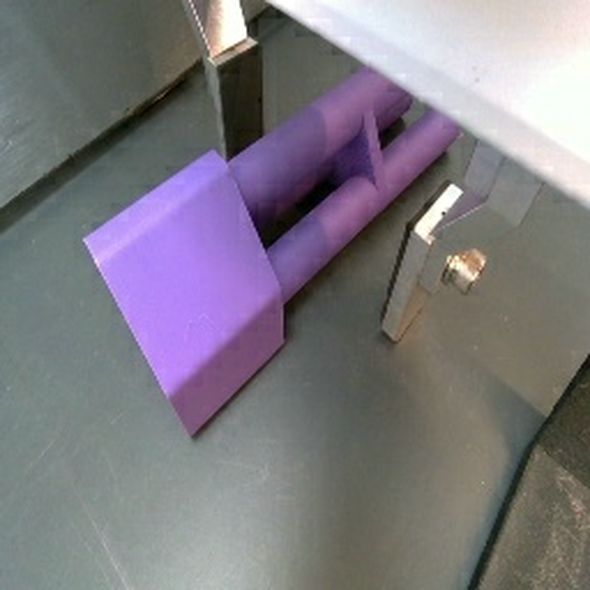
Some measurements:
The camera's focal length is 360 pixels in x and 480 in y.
**Out of the spot at pixel 56,109 and the spot at pixel 326,540, which is closer in?
a: the spot at pixel 326,540
b: the spot at pixel 56,109**
a

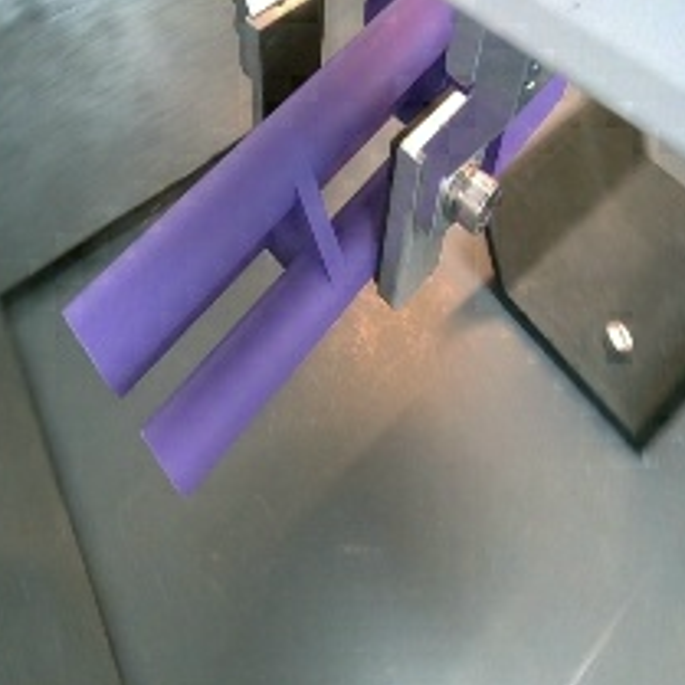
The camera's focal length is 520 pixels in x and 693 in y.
**Out of the spot at pixel 480,339 and the spot at pixel 313,322, which is closer in?
a: the spot at pixel 480,339
b: the spot at pixel 313,322**
b

